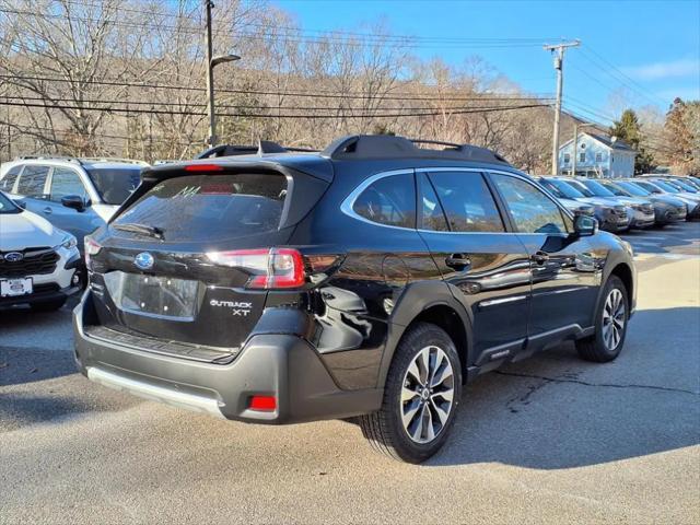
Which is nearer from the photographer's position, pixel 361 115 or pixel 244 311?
pixel 244 311

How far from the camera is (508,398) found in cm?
481

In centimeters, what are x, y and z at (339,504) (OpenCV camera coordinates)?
(-5, 123, 318)

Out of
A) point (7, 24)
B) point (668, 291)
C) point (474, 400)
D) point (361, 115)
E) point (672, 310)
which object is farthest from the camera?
point (361, 115)

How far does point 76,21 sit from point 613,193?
3294 centimetres

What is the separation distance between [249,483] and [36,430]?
161cm

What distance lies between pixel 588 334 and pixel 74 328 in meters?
4.10

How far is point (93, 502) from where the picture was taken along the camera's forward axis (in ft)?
10.3

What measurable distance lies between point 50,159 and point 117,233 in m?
7.69

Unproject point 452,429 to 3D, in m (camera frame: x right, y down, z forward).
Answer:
(0.64, 1.05, 3.94)

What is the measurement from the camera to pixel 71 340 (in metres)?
6.14

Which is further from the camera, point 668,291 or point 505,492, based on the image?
point 668,291

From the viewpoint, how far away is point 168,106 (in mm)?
40906

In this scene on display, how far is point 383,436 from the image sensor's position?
3482 millimetres

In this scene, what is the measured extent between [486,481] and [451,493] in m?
0.26

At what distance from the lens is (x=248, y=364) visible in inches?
117

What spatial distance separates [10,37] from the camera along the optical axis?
1449 inches

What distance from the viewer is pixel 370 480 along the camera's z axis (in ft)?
11.3

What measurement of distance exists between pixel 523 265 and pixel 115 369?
2800mm

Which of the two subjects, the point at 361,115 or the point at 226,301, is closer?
the point at 226,301

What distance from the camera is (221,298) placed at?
10.2ft

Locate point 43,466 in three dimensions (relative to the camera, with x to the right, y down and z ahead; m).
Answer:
(-1.72, 1.15, 3.52)

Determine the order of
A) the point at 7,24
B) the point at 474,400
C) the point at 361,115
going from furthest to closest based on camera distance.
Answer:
the point at 361,115 → the point at 7,24 → the point at 474,400
